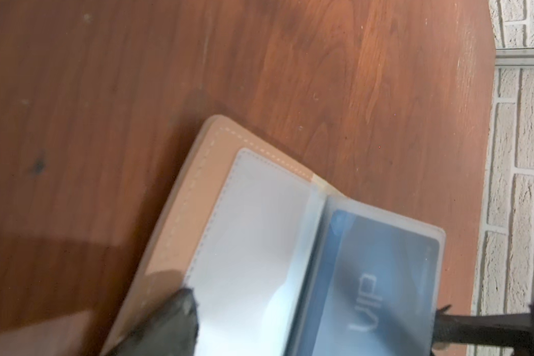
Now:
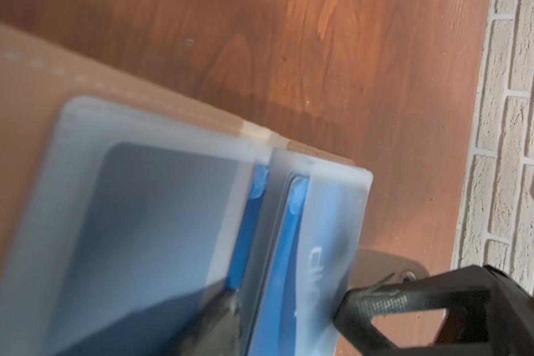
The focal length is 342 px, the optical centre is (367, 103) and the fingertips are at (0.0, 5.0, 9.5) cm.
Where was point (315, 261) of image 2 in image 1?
[368, 287]
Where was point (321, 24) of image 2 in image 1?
[367, 113]
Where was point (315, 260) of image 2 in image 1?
[368, 286]
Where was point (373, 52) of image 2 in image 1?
[400, 133]
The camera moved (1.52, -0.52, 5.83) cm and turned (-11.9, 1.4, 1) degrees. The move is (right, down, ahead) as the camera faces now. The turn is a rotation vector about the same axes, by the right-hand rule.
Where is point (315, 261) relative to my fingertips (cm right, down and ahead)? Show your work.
In image 1: (368, 287)
Lens distortion: small
Without the rotation = (368, 287) rotated by (11.9, -1.4, -1) degrees = (362, 204)
Disparity in y = 204 - 261 = -57 px
Pixels from centre = 204 - 103 = 101 px
Depth = (focal length * move down - pixels from centre * move ahead) / disparity = (342 * (-0.52) - 101 * 5.83) / (-57) = (-177.84 - 588.83) / (-57) = -766.67 / (-57) = 13.5 cm
Right of the camera ~ -2.0 cm
Down from the camera ~ 5.8 cm
Offset = (right, down, depth) - fingertips = (-2.0, 5.8, 13.5) - (0.0, 5.0, 9.5) = (-2.0, 0.8, 4.0) cm
Would the fingertips close on that exact spot? no
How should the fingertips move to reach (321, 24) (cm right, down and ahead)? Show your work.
In image 1: (367, 113)
Lens distortion: small
Without the rotation = (367, 113) rotated by (11.9, -1.4, -1) degrees = (358, 41)
Disparity in x = 358 - 321 = 37 px
Pixels from centre = 358 - 367 = -9 px
Depth = (focal length * move right - pixels from centre * move ahead) / disparity = (342 * 1.52 - (-9) * 5.83) / 37 = (519.84 - (-52.47)) / 37 = 572.31 / 37 = 15.5 cm
Right of the camera ~ -2.1 cm
Down from the camera ~ -3.4 cm
Offset = (right, down, depth) - fingertips = (-2.1, -3.4, 15.5) - (0.0, 5.0, 9.5) = (-2.1, -8.4, 6.0) cm
Would the fingertips close on that exact spot? no
